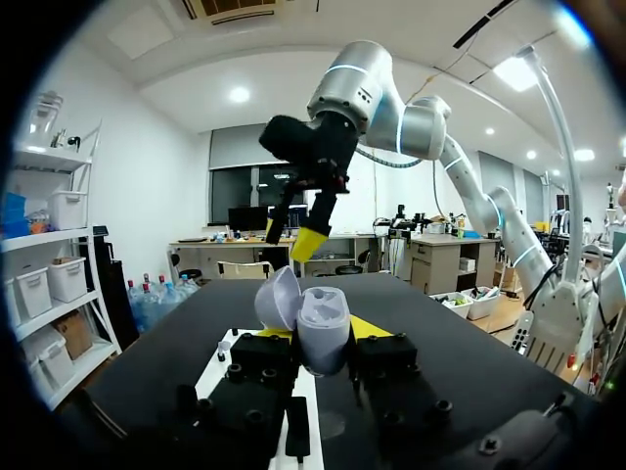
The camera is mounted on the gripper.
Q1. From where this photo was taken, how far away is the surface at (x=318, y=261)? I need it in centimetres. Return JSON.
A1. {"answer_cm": 256.7}

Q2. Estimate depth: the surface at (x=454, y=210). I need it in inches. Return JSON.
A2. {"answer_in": 110.9}

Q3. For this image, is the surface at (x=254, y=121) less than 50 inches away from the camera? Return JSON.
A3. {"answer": false}

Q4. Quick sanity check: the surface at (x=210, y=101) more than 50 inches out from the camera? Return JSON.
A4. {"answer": true}

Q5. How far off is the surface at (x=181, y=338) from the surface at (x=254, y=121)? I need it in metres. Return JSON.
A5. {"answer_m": 3.087}

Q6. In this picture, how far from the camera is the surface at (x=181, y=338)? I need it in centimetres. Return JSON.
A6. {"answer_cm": 29.0}

